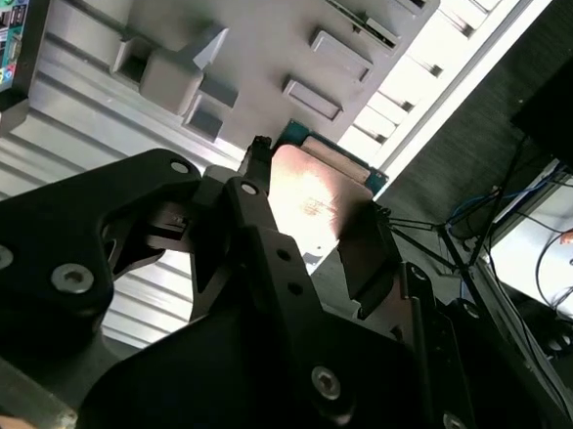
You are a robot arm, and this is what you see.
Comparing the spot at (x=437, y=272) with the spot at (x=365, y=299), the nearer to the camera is the spot at (x=365, y=299).
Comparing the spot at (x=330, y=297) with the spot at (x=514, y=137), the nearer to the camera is the spot at (x=514, y=137).
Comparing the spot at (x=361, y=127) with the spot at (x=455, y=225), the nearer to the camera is the spot at (x=361, y=127).
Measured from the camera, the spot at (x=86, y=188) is 0.08 m away.
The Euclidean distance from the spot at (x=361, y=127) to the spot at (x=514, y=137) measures 1.12 m.
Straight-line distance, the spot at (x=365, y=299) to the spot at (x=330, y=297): 1.64 m.
